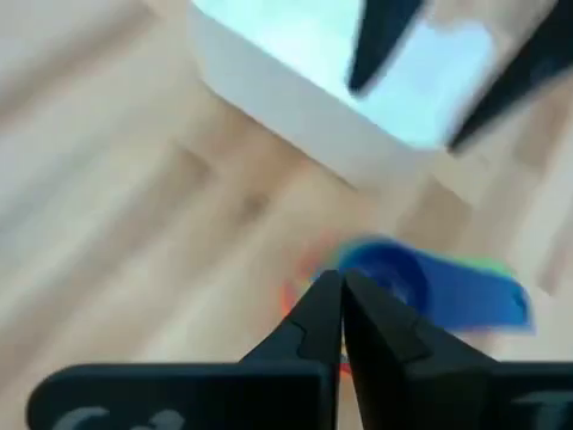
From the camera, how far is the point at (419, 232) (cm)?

32.1 centimetres.

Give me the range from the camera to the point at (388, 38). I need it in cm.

17.8 centimetres.

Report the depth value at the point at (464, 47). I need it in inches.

12.6 inches.

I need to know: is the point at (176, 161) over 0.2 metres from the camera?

Yep.

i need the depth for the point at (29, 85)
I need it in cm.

30.1 centimetres.

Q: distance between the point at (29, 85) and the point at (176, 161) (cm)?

12.5 centimetres.

